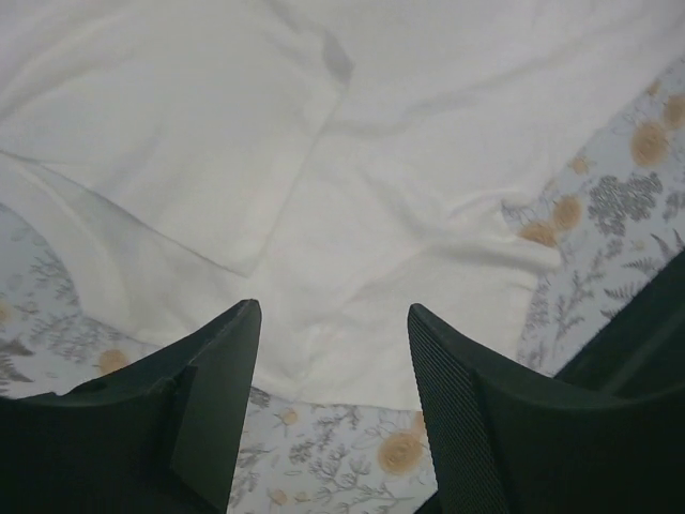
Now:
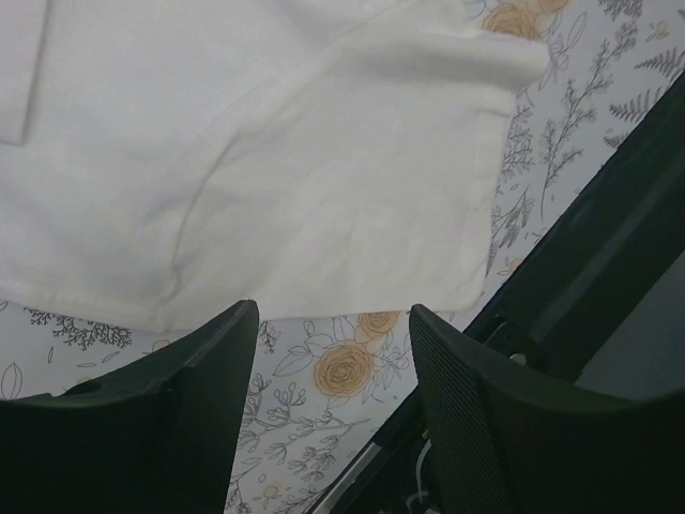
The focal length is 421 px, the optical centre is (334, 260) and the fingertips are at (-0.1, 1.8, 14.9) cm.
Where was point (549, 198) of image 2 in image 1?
[559, 348]
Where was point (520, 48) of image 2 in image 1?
[541, 251]
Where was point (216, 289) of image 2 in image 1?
[330, 378]
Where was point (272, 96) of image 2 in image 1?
[388, 264]
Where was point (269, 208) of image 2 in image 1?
[373, 330]
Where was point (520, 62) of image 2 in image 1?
[541, 260]
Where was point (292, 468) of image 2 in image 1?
out of view
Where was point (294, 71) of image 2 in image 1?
[403, 251]
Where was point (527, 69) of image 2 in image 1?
[545, 263]
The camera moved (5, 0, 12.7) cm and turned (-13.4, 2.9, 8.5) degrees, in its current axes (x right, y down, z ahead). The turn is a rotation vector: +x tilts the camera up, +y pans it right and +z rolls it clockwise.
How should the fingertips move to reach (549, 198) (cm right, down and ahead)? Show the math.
In image 1: (559, 348)
Lens distortion: small, but the parallax is too slight for a reliable depth
Estimated depth ≈ 27.6 cm
Right of the camera ≈ 14.3 cm
Down from the camera ≈ -4.1 cm
From the fingertips = (right, down, depth) - fingertips = (14.3, -4.1, 27.6) - (-0.1, 1.8, 14.9) = (14.4, -5.9, 12.7) cm
Between the fingers? no
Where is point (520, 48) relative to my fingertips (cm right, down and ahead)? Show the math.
In image 1: (541, 251)
Lens distortion: small
With the camera's turn undone = (541, 251) rotated by (13.4, -2.9, -8.5) degrees = (512, 122)
Shift in y = 122 - 48 = 74 px
Pixels from centre = 122 - 260 = -138 px
Depth = (focal length * move down - pixels from centre * move ahead) / shift = (421 * 0 - (-138) * 12.7) / 74 = (0 - (-1752.6)) / 74 = 1752.6 / 74 = 23.7 cm
Right of the camera ≈ 10.6 cm
Down from the camera ≈ -12.1 cm
From the fingertips = (right, down, depth) - fingertips = (10.6, -12.1, 23.7) - (-0.1, 1.8, 14.9) = (10.7, -13.9, 8.8) cm
Between the fingers? no
